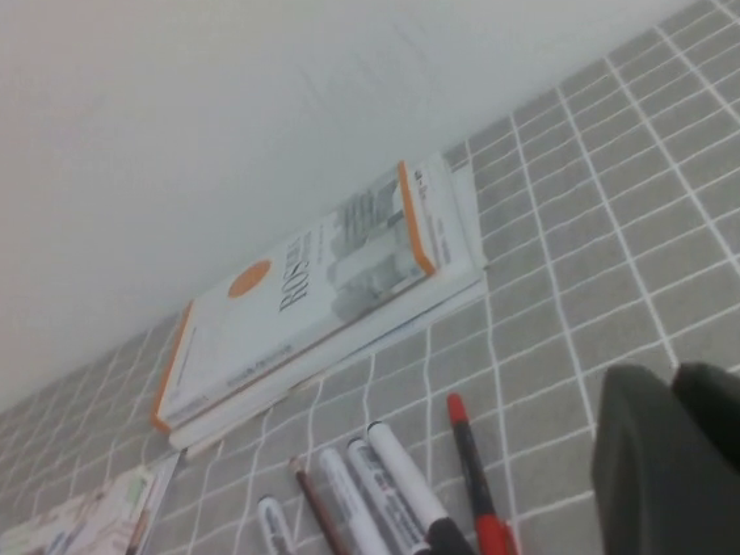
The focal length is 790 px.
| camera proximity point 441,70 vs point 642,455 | point 642,455 |
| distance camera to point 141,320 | 93 cm |
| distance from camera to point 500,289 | 54 cm |
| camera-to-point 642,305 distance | 44 cm |
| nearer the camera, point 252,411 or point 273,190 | point 252,411 |
